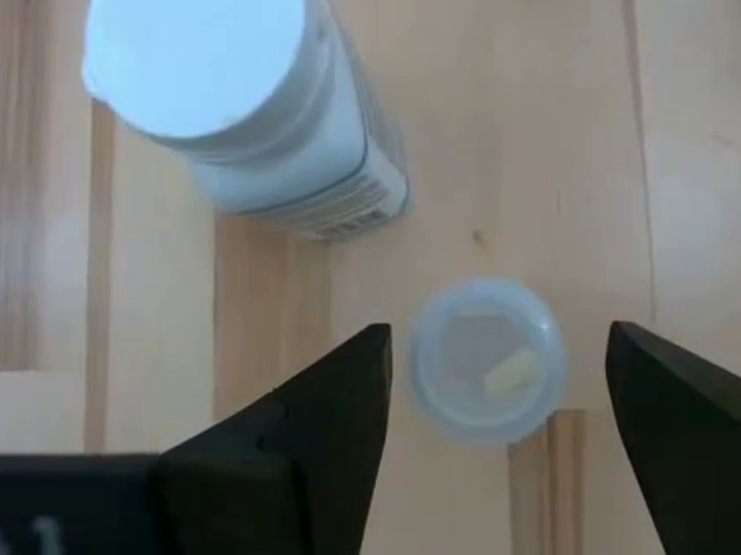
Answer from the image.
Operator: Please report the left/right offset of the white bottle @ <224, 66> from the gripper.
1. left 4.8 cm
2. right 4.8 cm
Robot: 1.
